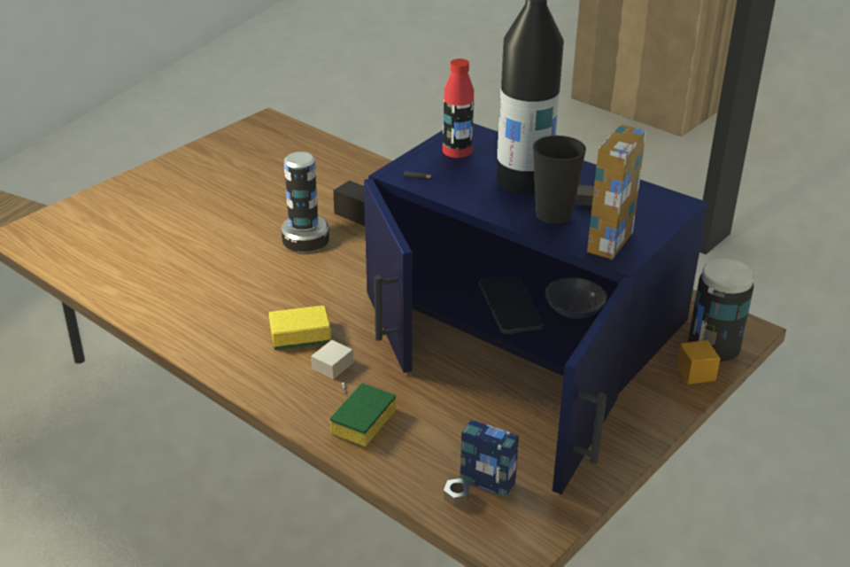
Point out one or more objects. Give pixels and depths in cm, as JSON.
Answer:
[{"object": "can", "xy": [301, 190], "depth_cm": 193.6}, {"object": "jar", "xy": [722, 306], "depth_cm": 168.0}]

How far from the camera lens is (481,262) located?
6.361 ft

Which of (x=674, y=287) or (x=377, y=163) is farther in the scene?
(x=377, y=163)

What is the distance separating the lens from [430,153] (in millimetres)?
1833

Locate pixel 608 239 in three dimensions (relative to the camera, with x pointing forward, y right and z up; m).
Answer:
(1.565, 0.256, 0.061)

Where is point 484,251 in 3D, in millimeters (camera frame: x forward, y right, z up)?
(1969, 105, 57)

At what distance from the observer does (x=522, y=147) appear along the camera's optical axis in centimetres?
168.3

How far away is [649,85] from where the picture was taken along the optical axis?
406.1 cm

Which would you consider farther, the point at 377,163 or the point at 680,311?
the point at 377,163

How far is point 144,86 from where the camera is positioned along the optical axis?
14.385 ft

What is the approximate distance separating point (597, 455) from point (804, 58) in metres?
3.65

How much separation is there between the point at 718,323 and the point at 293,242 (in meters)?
0.74

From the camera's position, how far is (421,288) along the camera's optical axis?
1874 millimetres

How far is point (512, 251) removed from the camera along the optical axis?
1969mm

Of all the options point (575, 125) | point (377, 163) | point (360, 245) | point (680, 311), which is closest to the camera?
point (680, 311)

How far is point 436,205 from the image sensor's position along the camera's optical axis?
1.71 m

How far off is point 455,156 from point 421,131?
229.4cm

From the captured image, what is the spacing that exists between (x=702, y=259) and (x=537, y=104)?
1.90 m
